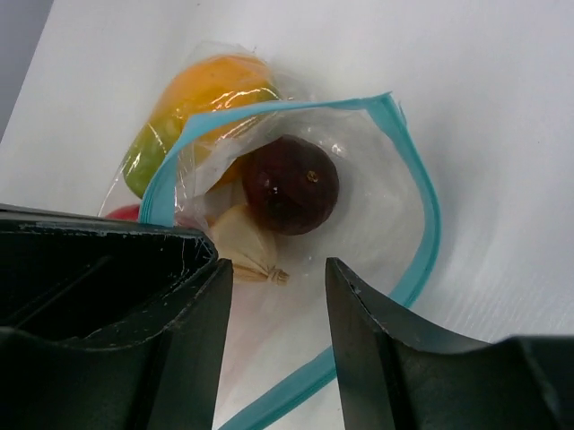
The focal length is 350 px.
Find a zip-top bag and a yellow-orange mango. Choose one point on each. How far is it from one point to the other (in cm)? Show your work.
Zip-top bag: at (377, 206), depth ≈ 19.2 cm
Yellow-orange mango: at (208, 88), depth ≈ 18.7 cm
Gap in the image plane ≈ 11.1 cm
Depth gap = 19.2 - 18.7 = 0.5 cm
Total distance = sqrt(gap in the image plane^2 + depth gap^2) = sqrt(11.1^2 + 0.5^2) = 11.1 cm
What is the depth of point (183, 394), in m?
0.076
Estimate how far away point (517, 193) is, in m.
0.160
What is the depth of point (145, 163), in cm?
20.4
